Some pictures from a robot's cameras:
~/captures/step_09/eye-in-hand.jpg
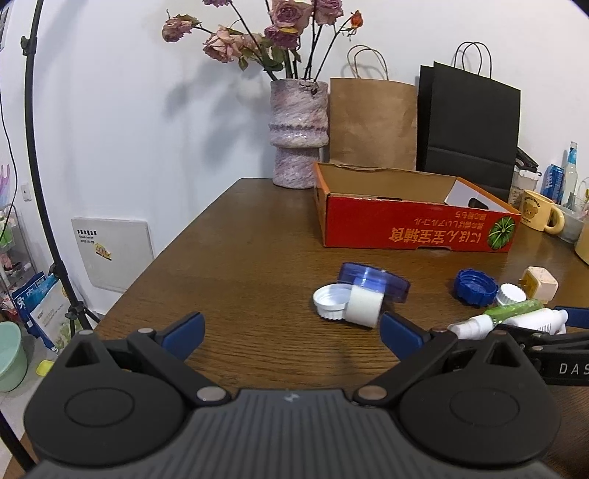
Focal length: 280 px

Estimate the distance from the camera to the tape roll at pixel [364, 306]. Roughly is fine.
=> Maybe 20 cm.
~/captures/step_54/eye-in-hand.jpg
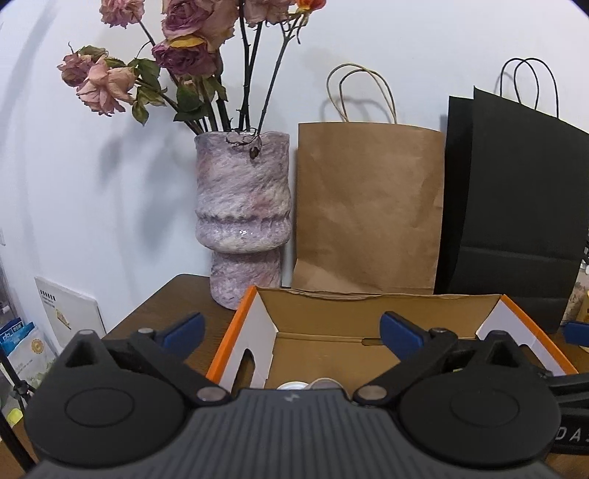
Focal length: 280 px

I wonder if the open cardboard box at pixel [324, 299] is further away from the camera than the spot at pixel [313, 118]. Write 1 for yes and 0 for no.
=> 0
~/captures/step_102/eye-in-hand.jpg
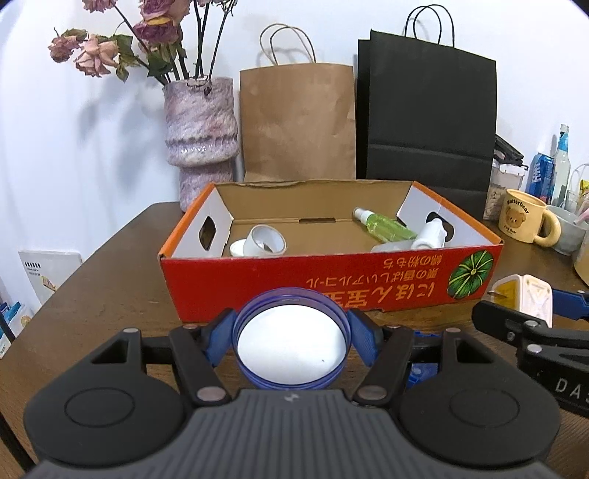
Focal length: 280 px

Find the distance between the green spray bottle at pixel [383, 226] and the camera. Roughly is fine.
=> 37 cm or so.
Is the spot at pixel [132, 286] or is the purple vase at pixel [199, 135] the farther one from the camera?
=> I'd go with the purple vase at pixel [199, 135].
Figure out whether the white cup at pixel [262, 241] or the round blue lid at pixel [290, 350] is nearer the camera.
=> The round blue lid sits closer.
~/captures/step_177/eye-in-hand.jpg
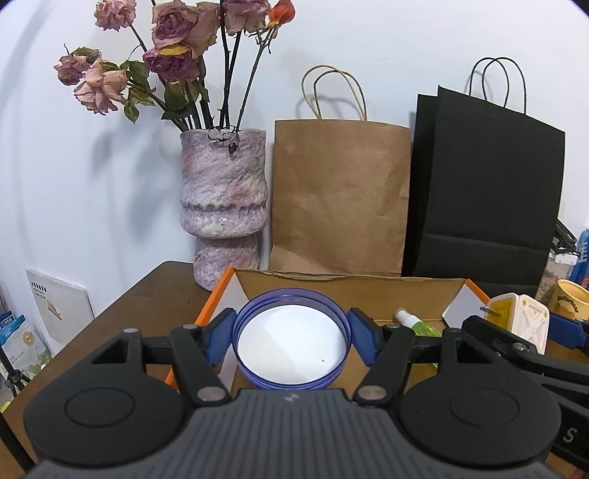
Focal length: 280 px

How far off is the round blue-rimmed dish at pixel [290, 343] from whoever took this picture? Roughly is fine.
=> I'd say 14 cm.
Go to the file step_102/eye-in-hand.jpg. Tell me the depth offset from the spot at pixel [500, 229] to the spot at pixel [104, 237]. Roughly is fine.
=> The gap is 21 cm.
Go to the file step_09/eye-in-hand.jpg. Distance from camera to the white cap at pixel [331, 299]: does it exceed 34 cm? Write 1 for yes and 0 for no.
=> 0
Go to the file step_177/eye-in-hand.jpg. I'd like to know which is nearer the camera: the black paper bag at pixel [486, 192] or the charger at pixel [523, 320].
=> The charger, by the look of it.
